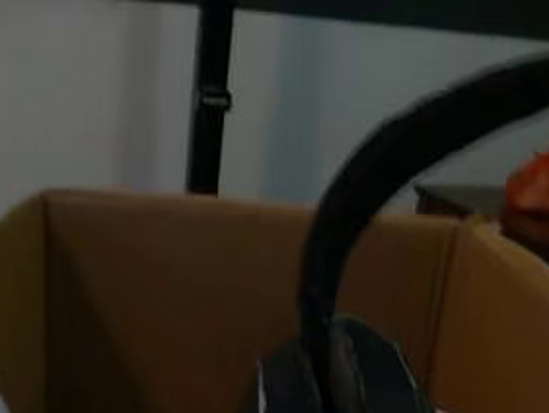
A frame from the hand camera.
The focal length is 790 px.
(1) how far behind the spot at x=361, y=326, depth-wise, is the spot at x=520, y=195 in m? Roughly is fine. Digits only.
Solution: 1.20
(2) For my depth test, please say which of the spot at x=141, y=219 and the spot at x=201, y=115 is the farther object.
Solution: spot at x=201, y=115
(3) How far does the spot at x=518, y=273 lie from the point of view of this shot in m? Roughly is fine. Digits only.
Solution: 0.38
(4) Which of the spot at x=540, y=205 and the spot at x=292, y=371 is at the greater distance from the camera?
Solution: spot at x=540, y=205
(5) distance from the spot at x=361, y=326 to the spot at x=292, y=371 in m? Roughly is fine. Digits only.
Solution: 0.01
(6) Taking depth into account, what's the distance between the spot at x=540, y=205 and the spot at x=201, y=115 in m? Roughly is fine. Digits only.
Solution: 0.57
